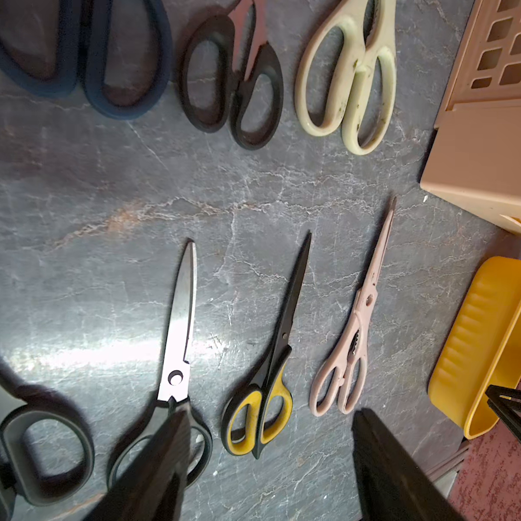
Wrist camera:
the cream scissors at <348, 96> vertical offset from gripper line, tool frame - 9.0 centimetres up
the black scissors at <220, 29> vertical offset from gripper line, tool frame - 11.7 centimetres up
the black scissors at <220, 29> lateral side relative to the gripper - left
the cream scissors at <348, 96> left-right relation to gripper - right
